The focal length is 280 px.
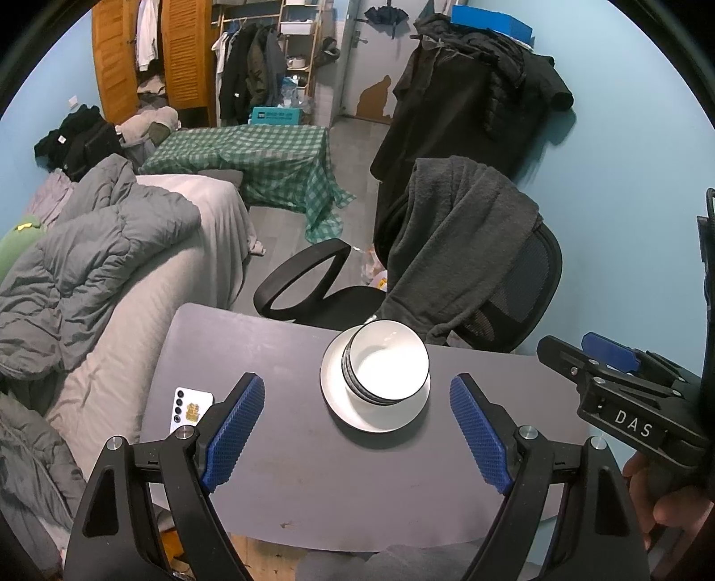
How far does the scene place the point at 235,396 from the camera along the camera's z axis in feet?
0.324

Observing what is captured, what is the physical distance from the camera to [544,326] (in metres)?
0.698

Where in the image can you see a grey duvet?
(90, 267)

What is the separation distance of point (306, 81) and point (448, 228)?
1724 mm

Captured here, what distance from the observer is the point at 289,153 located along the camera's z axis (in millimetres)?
1212

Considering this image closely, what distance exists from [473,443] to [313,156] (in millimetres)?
1393

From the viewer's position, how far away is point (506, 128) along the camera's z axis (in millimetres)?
657

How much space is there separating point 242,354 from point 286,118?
5.475 ft

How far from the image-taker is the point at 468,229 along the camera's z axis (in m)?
0.500

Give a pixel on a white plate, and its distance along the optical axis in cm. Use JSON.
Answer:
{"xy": [358, 414], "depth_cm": 34.2}

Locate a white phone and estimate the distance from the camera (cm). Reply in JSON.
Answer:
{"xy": [192, 409], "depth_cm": 33.6}

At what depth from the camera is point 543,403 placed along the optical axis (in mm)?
438

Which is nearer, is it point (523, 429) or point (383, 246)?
point (523, 429)

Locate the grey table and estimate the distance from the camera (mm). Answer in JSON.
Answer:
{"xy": [313, 469], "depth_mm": 335}

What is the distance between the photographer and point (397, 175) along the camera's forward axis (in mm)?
942

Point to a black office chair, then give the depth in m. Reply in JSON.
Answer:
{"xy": [514, 285], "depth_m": 0.505}

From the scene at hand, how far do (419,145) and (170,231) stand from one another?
2.816 feet

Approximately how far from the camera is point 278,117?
143.7 centimetres

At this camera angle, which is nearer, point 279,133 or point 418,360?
point 418,360

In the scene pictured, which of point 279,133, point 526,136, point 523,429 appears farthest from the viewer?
point 279,133

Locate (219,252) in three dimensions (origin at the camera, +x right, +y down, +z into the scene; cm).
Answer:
(-51.2, -18.7, 93.3)

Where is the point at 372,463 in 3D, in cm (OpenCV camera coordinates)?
(2.6, 23.6, 35.2)
